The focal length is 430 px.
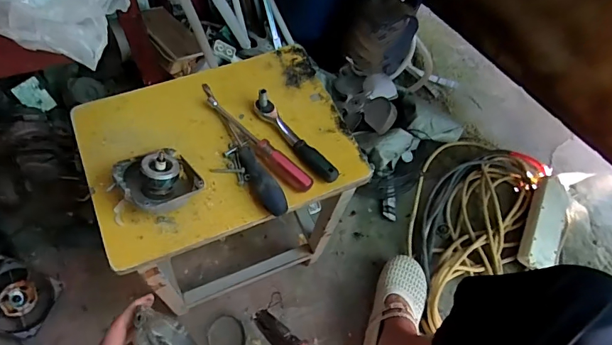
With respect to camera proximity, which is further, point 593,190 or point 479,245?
point 593,190

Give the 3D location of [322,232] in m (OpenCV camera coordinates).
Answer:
(0.028, 0.103, 0.747)

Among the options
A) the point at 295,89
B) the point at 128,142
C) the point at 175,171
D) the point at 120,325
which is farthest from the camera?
the point at 295,89

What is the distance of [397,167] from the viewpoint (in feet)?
3.43

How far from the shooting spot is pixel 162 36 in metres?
0.95

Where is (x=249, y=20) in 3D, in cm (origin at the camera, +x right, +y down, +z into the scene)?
(-14.6, -39.2, 110.9)

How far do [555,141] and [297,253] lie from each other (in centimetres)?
77.7

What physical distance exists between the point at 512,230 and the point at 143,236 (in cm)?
83.4

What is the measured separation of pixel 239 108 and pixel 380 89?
20.23 inches

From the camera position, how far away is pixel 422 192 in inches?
39.58

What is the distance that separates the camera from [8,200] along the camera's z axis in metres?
0.87

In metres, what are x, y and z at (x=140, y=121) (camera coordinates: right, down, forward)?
(-0.216, -0.066, 0.556)

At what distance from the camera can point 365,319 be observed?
897 mm

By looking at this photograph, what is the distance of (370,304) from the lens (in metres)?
0.91

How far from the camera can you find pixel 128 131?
1.790 ft

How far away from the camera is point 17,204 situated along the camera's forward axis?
2.909ft

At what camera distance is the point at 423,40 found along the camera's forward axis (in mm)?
1306

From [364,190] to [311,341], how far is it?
0.36 metres

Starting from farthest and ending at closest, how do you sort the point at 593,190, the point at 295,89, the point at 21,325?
the point at 593,190
the point at 21,325
the point at 295,89

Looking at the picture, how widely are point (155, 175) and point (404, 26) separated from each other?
29.48 inches

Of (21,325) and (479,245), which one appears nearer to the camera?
(21,325)

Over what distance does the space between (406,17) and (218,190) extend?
68.1 cm
